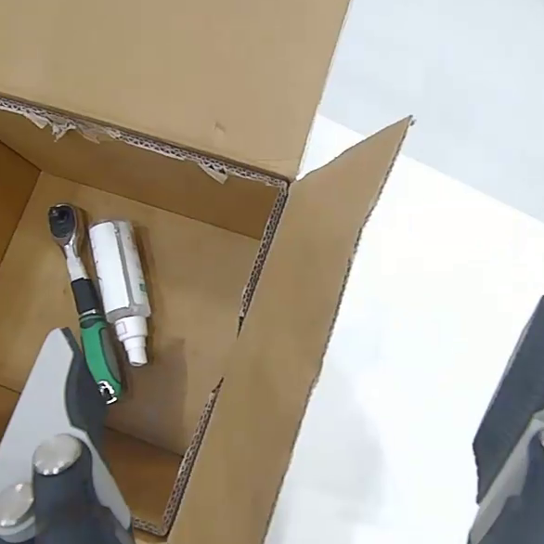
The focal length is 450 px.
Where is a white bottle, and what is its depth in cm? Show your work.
Position in the image: (113, 246)
Endpoints: (109, 221), (138, 365)
Apparent span = sqrt((138 - 109)**2 + (365 - 221)**2) = 147 px
Real span ~ 13.4 cm
Distance = focal length * real span / apparent span = 450 * 13.4 / 147 = 41.0 cm
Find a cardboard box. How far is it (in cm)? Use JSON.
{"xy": [150, 83], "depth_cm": 29.6}
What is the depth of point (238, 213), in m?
0.382
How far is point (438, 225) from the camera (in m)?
0.443
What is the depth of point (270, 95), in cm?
28.5
